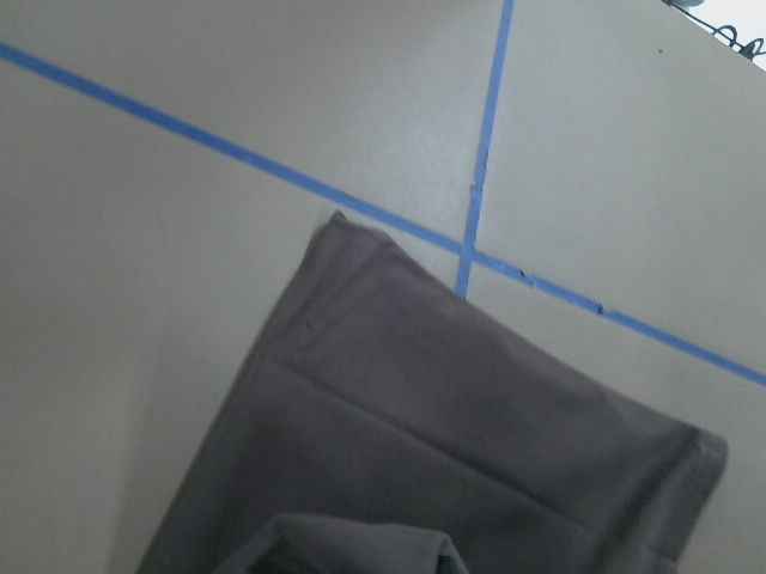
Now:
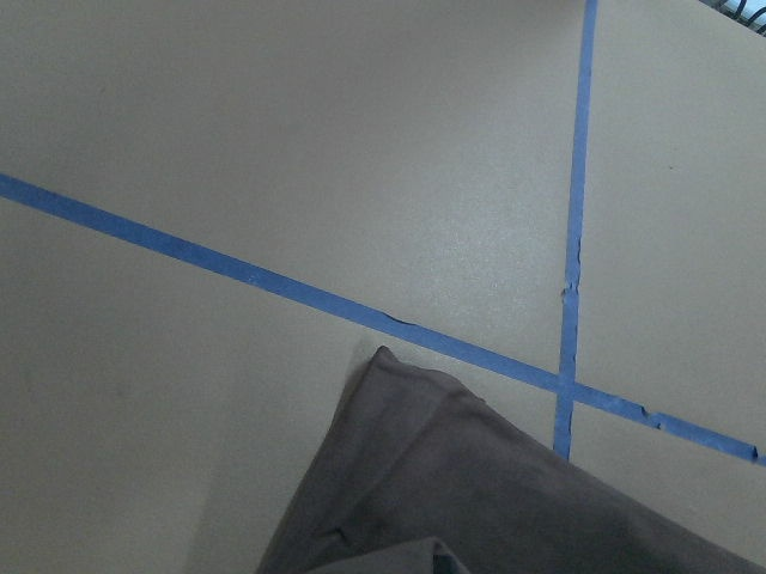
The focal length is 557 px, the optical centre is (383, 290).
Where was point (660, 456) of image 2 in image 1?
[529, 301]
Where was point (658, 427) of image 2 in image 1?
[532, 285]
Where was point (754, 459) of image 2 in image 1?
[599, 312]
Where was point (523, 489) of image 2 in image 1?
[431, 312]
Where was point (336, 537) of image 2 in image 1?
[305, 327]
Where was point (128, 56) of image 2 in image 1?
out of view
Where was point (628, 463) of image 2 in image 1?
[506, 303]
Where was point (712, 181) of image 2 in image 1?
[598, 115]
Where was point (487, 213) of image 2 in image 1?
[419, 126]
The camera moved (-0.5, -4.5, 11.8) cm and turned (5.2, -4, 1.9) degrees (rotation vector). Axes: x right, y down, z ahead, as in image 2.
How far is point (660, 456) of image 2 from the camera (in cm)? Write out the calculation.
In image 1: (529, 301)
Lens distortion: small
With the camera's turn undone = (529, 301) rotated by (-5.2, 4, -1.9) degrees = (574, 347)
Shift in y = 347 - 456 = -109 px
Pixels from centre = 347 - 290 = 57 px
Depth = (focal length × move down - pixels from centre × move ahead) / shift = (557 × (-4.5) - 57 × 11.8) / (-109) = (-2506.5 - 672.6) / (-109) = -3179.1 / (-109) = 29.2 cm
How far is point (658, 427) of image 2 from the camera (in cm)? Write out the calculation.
In image 1: (532, 285)
Lens distortion: small
With the camera's turn undone = (532, 285) rotated by (-5.2, 4, -1.9) degrees = (576, 330)
Shift in y = 330 - 427 = -97 px
Pixels from centre = 330 - 290 = 40 px
Depth = (focal length × move down - pixels from centre × move ahead) / shift = (557 × (-4.5) - 40 × 11.8) / (-97) = (-2506.5 - 472) / (-97) = -2978.5 / (-97) = 30.7 cm
